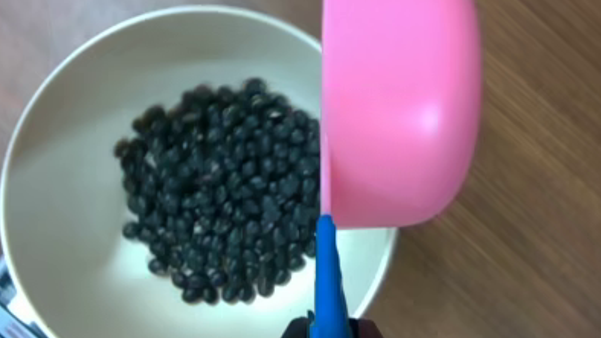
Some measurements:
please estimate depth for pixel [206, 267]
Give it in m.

~0.27 meters.

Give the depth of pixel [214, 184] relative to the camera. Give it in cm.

~27 centimeters.

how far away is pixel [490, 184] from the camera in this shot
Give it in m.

~0.31 meters.

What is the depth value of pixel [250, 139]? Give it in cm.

~27 centimeters.

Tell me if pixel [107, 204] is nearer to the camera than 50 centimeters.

Yep.

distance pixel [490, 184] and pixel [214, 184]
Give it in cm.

~18 centimeters.

